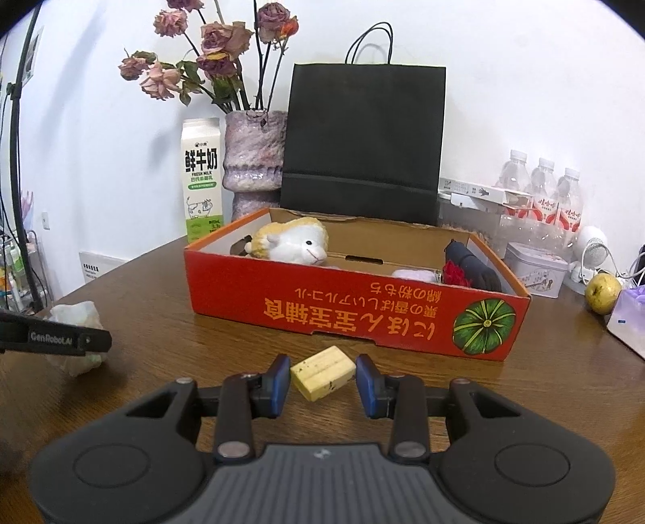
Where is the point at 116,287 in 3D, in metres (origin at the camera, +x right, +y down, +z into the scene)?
(-0.288, -0.005, 0.345)

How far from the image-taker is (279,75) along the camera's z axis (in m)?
0.497

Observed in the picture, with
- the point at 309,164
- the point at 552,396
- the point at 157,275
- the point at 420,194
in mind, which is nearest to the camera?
the point at 552,396

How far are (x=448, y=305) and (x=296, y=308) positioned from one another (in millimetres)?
132

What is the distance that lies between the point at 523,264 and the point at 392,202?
0.756ft

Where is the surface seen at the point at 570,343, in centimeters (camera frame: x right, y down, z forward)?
(30.7, 6.5, 27.4)

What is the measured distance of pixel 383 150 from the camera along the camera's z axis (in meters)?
0.415

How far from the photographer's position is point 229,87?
1.394ft

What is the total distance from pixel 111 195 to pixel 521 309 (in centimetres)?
106.5

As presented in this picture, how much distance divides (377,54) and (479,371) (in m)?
0.562

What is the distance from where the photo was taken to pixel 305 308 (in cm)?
26.6

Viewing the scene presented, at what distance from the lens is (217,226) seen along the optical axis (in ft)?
1.716

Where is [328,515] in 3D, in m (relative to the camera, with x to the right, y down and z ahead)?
(0.001, 0.036, 0.039)

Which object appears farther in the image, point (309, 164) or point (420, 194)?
point (309, 164)

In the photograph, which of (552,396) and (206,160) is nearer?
(552,396)

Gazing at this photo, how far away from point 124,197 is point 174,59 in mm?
445

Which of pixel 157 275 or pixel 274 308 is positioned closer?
pixel 274 308

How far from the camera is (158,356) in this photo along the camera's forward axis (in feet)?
0.763

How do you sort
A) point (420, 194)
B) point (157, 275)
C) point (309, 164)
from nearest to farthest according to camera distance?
point (157, 275)
point (420, 194)
point (309, 164)

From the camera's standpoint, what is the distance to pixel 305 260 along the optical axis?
1.033ft

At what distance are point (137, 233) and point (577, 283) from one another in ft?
3.733

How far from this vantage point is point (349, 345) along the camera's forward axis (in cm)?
26.8

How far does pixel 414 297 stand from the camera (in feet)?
0.782
